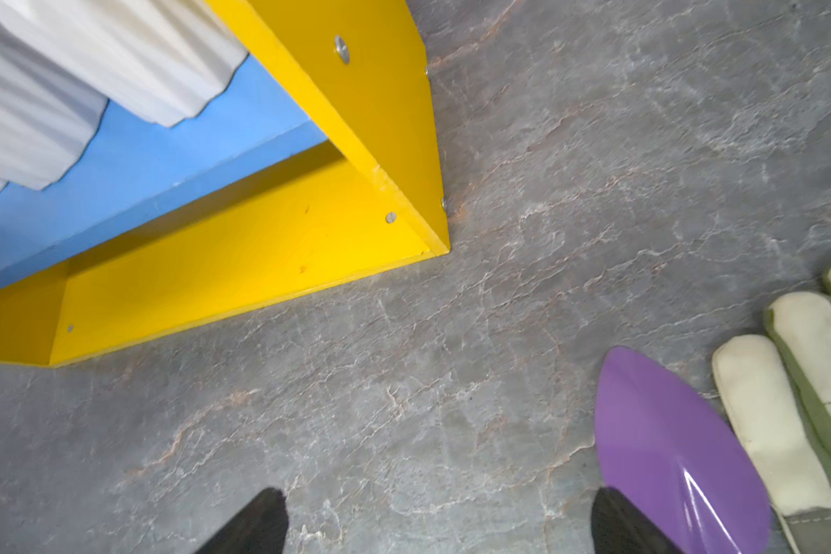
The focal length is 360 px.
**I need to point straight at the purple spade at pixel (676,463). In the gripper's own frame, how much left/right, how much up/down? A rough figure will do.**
right by 12 cm, down by 5 cm

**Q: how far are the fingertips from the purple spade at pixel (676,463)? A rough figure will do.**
14 cm

